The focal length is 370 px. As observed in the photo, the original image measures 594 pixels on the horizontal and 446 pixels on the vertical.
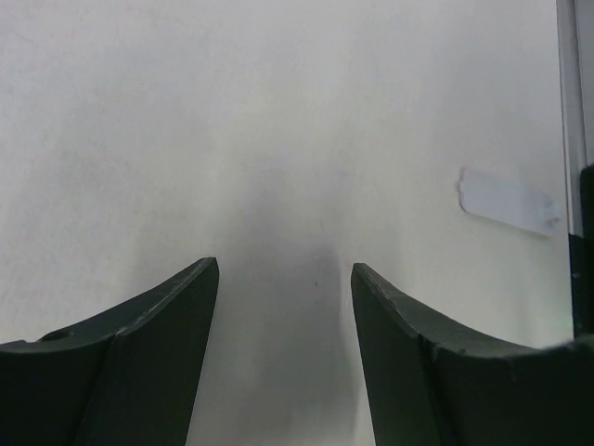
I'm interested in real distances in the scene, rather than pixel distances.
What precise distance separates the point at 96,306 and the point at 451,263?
0.163 metres

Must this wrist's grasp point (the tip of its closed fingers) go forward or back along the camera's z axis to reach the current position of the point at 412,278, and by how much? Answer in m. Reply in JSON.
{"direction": "forward", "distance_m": 0.027}

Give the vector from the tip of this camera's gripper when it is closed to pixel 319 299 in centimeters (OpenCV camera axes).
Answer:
(1.6, 1.5, 1.2)

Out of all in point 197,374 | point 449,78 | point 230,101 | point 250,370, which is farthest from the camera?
point 449,78

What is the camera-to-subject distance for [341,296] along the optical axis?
6.48 inches

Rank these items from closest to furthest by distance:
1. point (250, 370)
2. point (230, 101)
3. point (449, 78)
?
point (250, 370), point (230, 101), point (449, 78)

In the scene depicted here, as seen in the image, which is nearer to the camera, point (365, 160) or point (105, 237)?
point (105, 237)

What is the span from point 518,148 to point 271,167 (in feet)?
0.516

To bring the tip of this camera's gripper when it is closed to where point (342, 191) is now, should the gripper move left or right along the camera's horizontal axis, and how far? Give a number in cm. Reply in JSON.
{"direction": "right", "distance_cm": 2.9}

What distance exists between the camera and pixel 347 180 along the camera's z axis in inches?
7.21

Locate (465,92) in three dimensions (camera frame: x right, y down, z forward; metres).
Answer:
(0.106, -0.083, 0.224)

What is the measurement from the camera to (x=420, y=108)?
0.691 feet

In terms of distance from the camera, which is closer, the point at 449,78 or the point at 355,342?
the point at 355,342

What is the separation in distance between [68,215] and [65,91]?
0.189 ft

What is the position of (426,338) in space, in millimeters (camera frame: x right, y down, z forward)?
(27, 23, 74)

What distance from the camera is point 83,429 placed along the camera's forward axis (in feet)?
0.208

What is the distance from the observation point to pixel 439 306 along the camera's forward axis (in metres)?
0.176

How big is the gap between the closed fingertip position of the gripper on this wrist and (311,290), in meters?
0.020

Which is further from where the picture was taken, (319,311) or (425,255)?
(425,255)

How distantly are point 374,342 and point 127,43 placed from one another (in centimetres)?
17.4

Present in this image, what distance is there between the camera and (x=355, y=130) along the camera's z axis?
193 millimetres

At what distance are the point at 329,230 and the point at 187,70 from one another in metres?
0.105

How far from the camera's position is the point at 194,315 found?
4.73 inches

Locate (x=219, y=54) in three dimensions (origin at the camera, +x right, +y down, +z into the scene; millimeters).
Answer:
(-39, -88, 185)

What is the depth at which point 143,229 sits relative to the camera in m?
0.151

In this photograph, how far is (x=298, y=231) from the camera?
168 millimetres

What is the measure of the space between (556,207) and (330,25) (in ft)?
0.564
